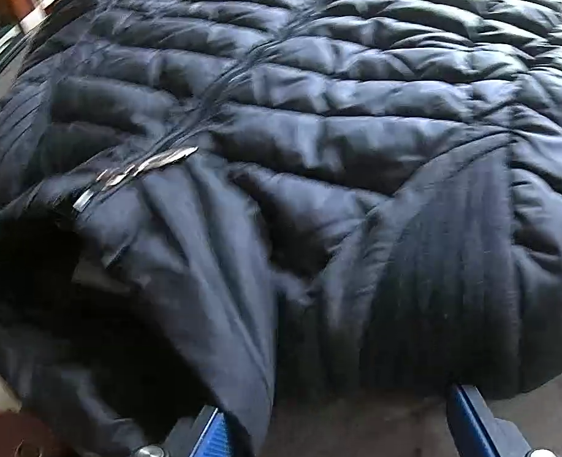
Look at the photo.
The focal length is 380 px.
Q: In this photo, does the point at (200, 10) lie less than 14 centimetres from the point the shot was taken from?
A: No.
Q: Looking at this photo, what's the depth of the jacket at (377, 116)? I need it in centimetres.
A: ~13.9 centimetres.
